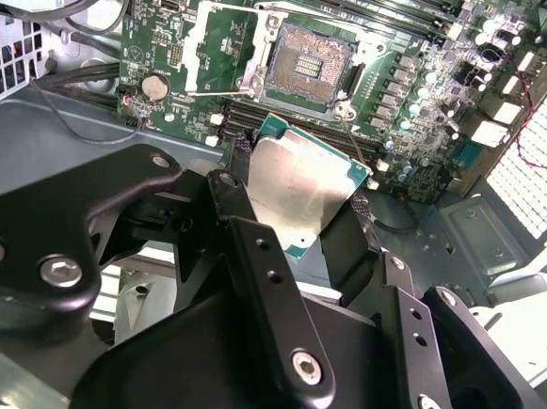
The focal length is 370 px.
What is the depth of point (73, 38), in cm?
29.6
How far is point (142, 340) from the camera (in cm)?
6.3
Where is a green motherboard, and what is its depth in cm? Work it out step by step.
Pixel: (378, 67)
Opposite edges: (119, 92), (521, 92)
Size in the image = 521 − 119 = 402 px
Real size ≈ 31.4 cm
Distance from the camera = focal length × real size / size in the image = 370 × 31.4 / 402 = 28.9 cm
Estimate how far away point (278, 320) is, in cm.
6.9
